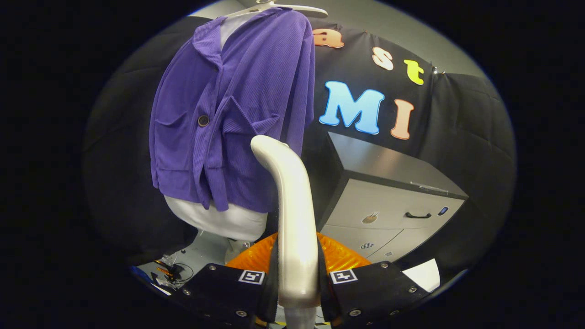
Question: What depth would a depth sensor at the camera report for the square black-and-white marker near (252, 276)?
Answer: Looks like 2.4 in.

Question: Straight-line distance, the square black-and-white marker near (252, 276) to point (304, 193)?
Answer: Just about 3.4 in.

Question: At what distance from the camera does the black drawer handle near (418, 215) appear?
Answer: I'd estimate 11.6 in.

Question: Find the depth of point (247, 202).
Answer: 11.2 in, roughly.

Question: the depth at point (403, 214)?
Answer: About 11.6 in from the camera.

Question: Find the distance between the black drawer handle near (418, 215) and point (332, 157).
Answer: Straight line: 12.3 in.

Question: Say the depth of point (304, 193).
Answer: Looks like 5.0 in.

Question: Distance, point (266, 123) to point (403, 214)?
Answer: 15.3 in or so.

